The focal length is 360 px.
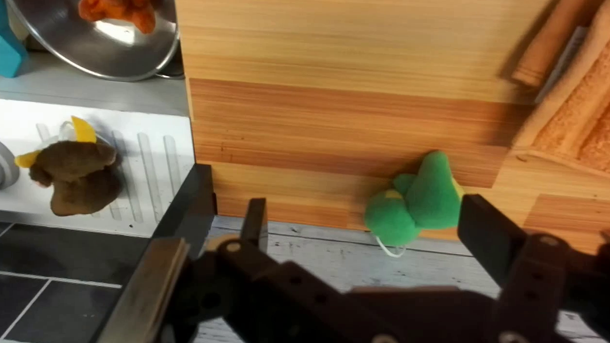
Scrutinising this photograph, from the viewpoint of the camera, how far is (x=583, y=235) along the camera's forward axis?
251 mm

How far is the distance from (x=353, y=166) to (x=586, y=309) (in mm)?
150

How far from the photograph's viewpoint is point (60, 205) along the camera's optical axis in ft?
0.769

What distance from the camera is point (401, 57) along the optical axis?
0.194m

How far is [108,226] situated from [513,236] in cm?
29.3

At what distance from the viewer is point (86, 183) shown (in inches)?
9.11

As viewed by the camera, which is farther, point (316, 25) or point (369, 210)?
point (369, 210)

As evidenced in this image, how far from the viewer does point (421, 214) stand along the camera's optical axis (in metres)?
0.218

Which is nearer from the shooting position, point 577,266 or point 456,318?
point 456,318

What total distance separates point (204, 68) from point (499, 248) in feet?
0.584

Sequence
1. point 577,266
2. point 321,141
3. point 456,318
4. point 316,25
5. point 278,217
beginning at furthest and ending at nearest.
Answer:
point 278,217
point 321,141
point 316,25
point 577,266
point 456,318

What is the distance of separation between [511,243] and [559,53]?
0.124 meters

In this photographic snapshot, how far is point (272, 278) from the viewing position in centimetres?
8.9

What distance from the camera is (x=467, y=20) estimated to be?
0.180 metres

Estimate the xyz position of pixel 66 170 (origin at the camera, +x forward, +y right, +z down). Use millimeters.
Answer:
(220, -147, -1)

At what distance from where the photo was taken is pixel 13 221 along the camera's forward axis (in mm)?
305

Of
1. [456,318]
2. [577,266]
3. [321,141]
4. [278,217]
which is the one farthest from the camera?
[278,217]

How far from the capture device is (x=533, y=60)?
18.4cm

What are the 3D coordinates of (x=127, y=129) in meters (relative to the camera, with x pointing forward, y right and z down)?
(0.242, -0.120, -0.028)

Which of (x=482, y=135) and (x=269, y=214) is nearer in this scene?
(x=482, y=135)

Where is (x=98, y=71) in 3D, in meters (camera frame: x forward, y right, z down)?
(0.275, -0.159, -0.077)

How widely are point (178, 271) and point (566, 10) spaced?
20.6 centimetres

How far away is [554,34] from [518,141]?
0.185ft
